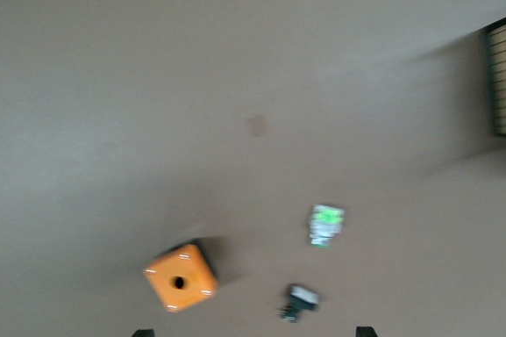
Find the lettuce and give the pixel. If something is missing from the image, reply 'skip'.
skip
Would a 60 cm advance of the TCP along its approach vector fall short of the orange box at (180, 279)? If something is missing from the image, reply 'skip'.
no
